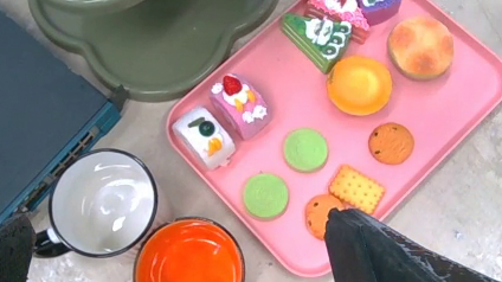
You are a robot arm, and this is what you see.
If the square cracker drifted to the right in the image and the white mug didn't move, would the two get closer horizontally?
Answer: No
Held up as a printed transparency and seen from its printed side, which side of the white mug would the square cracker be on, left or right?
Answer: Right
